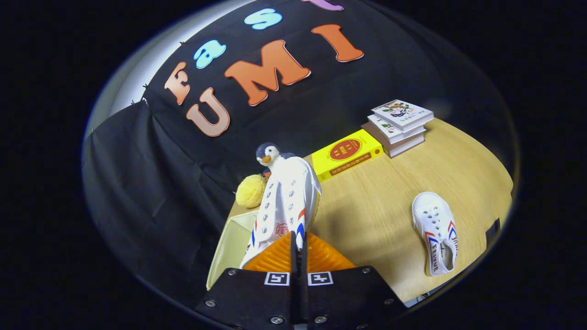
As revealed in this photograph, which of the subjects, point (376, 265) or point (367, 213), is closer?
point (376, 265)

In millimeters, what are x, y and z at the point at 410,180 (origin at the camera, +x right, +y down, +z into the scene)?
(301, 31, 327)

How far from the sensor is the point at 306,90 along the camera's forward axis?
0.631 meters

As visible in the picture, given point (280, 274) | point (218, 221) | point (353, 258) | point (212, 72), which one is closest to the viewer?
point (280, 274)

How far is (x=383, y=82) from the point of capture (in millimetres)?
548

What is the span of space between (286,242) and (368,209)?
0.969ft

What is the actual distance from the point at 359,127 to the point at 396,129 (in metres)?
0.329

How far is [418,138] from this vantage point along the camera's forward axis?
0.381 metres

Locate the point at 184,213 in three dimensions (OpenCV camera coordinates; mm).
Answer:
(-813, 349, 799)

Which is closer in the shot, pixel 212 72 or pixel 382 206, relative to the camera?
pixel 382 206

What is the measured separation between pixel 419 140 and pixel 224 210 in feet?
4.127

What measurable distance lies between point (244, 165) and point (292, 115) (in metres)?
0.488

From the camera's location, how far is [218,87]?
0.613m

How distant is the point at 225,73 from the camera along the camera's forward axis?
561mm

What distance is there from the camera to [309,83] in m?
0.605

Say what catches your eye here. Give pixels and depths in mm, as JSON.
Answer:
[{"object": "pale yellow-green storage box", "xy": [228, 247], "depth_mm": 321}, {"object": "plush penguin toy", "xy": [269, 156], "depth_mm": 567}, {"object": "light wooden table", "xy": [390, 192], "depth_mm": 340}, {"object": "fuzzy yellow ball", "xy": [250, 190], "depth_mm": 597}, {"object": "red round emblem", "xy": [347, 153], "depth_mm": 525}]

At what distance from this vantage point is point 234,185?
1.043m

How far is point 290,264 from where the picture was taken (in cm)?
8.4
